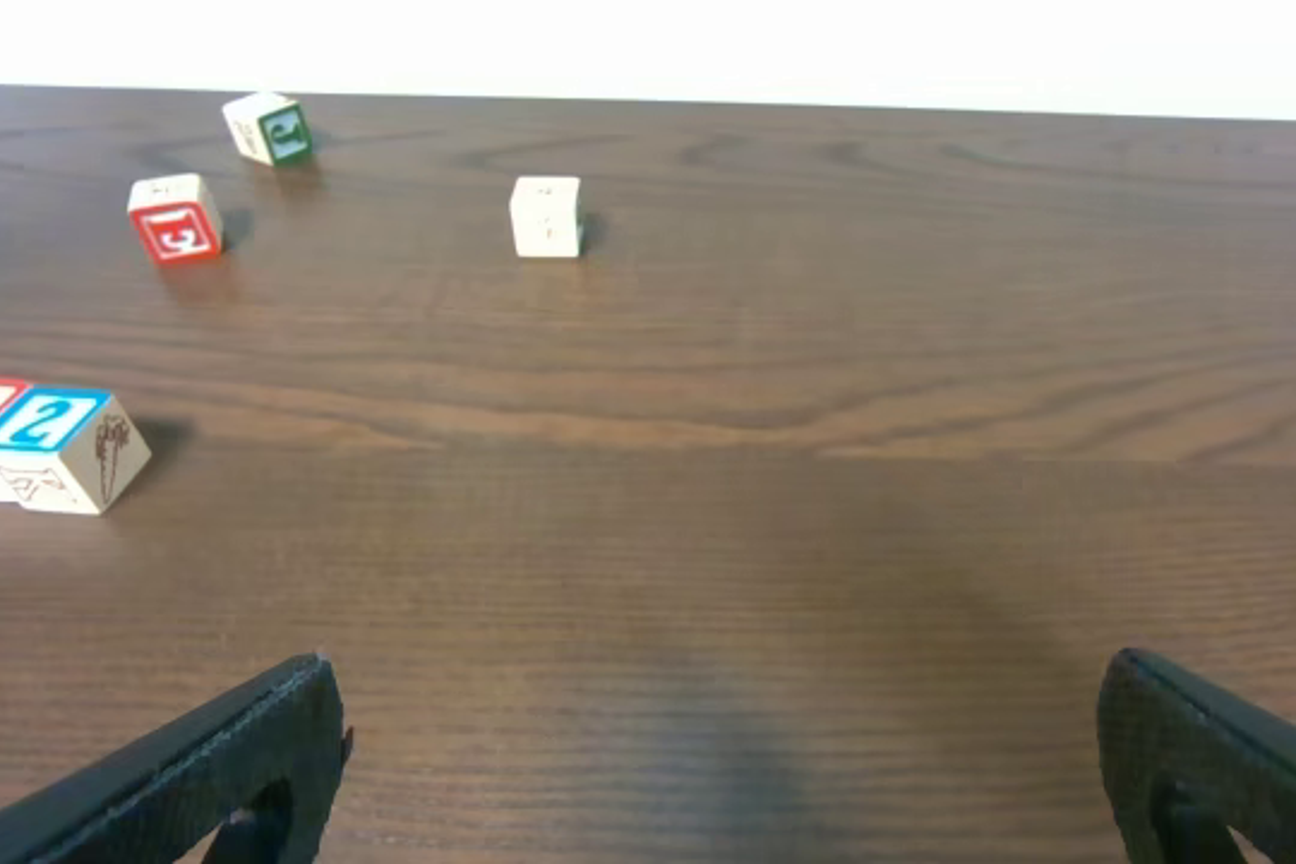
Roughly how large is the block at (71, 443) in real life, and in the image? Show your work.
Physical size ≈ 4.4 cm
Endpoints: (14, 496), (117, 403)
Size in pixels = √((117 − 14)² + (496 − 403)²) = 139 px
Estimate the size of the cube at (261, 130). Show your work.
Physical size ≈ 4.3 cm
Endpoints: (233, 140), (303, 117)
Size in pixels = √((303 − 233)² + (140 − 117)²) = 74 px
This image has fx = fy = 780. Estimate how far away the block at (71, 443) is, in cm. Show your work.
Distance from the camera = focal length × physical size ÷ size in pixels = 780 × 4.4 ÷ 139 = 24.7 cm
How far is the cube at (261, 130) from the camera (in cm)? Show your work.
Distance from the camera = focal length × physical size ÷ size in pixels = 780 × 4.3 ÷ 74 = 45.3 cm
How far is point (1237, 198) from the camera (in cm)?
46.2
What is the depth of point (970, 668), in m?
0.23
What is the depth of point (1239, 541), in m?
0.27
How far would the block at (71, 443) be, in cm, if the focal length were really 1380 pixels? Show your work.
Distance from the camera = focal length × physical size ÷ size in pixels = 1380 × 4.4 ÷ 139 = 43.7 cm
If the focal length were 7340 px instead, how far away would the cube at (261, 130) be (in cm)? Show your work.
Distance from the camera = focal length × physical size ÷ size in pixels = 7340 × 4.3 ÷ 74 = 426.5 cm
